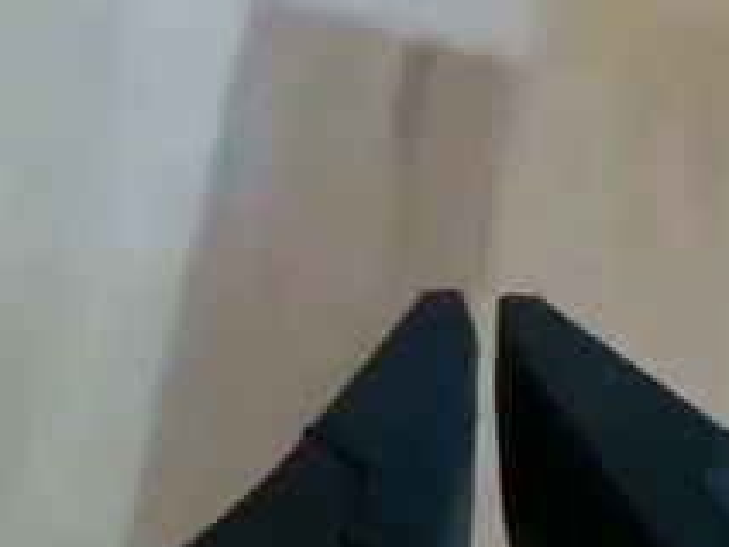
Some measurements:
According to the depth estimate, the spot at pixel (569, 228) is 174 millimeters from the camera.
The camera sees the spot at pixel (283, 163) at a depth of 164 millimeters.
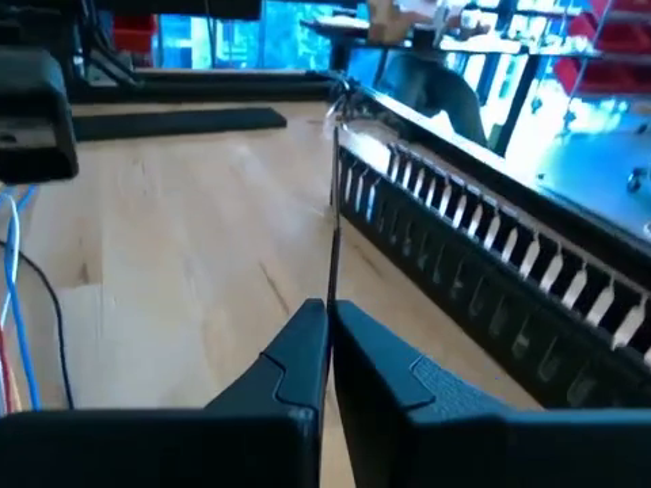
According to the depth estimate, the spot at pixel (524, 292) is 200 millimeters from the camera.
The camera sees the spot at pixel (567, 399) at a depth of 188 millimeters.
